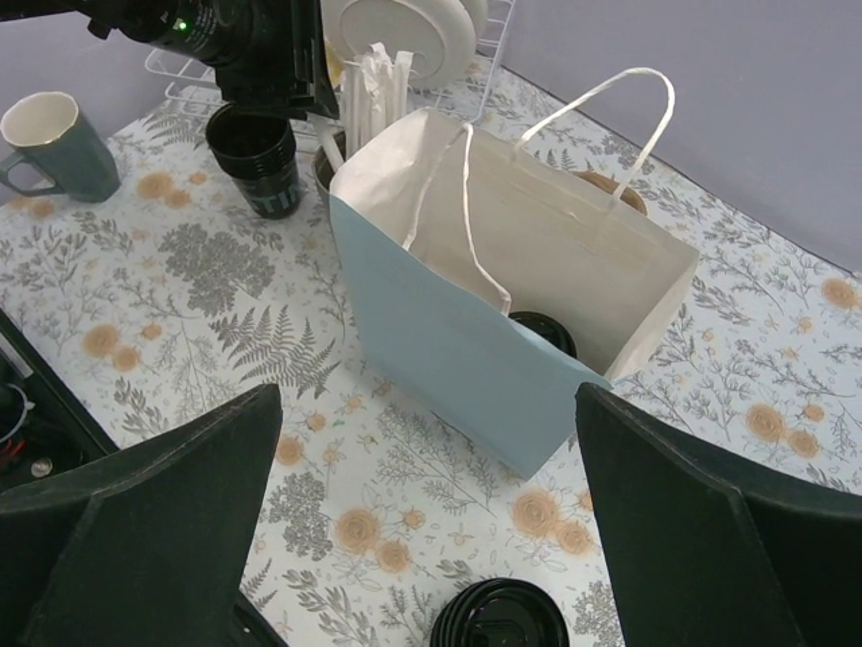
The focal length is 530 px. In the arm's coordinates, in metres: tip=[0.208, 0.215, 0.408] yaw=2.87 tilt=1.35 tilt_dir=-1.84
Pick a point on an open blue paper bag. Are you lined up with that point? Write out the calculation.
Open blue paper bag: at (458, 337)
Going straight down, the gripper lands at: (433, 540)
Gap right in the image ≈ 0.018 m
Gap up in the image ≈ 0.109 m
Image right, in the arm's axes = (cos(yaw), sin(yaw)) = (cos(2.87), sin(2.87)) = (-0.963, 0.268)
Image up, in the arm's axes = (-sin(yaw), cos(yaw)) = (-0.268, -0.963)
Move = gap right · image right + gap up · image up = 0.018 · (-0.963, 0.268) + 0.109 · (-0.268, -0.963) = (-0.047, -0.100) m
Target = tip + move = (0.208, 0.215) + (-0.047, -0.100) = (0.161, 0.115) m
Length of the move = √((-0.047)² + (-0.100)²) = 0.110 m
Lined up (within 0.02 m)? 0.110 ≥ 0.02, so no
